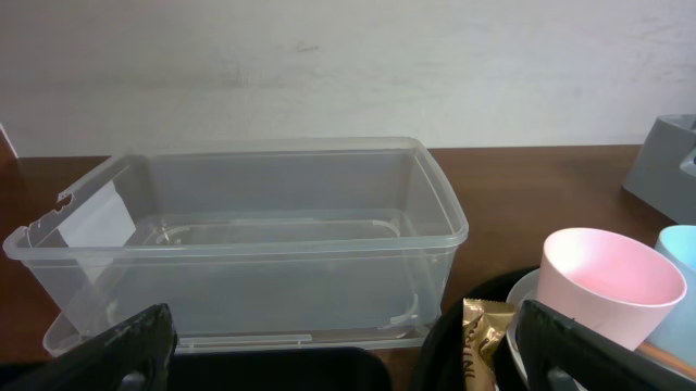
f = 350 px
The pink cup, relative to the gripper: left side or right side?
right
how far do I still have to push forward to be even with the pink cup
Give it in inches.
around 5.1in
